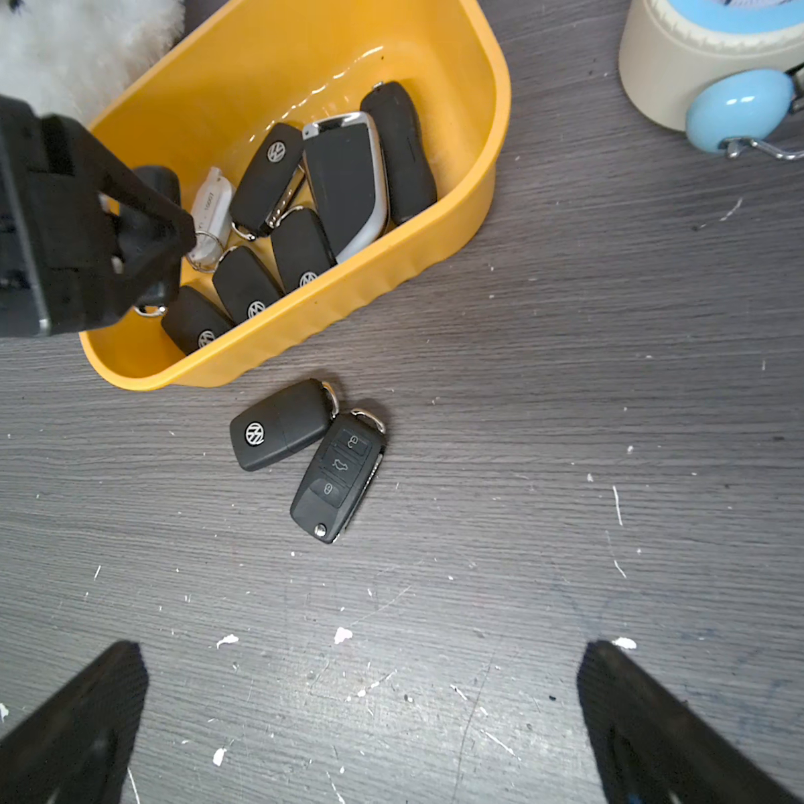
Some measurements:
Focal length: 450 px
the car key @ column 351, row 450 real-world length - 7.0 cm
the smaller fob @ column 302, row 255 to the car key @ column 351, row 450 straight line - 10.8 cm
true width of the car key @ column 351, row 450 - 3.4 cm
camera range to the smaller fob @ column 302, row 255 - 25.9 cm
